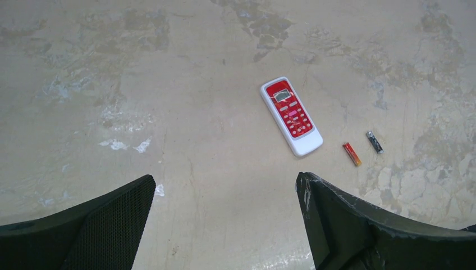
If the dark battery @ (x=374, y=142) were knocked straight sideways toward the farther of the photo's left and right edges, which edge would it head for, right or left? Left.
Of left or right, which half of the picture contains the reddish-orange battery @ (x=352, y=153)? Right.
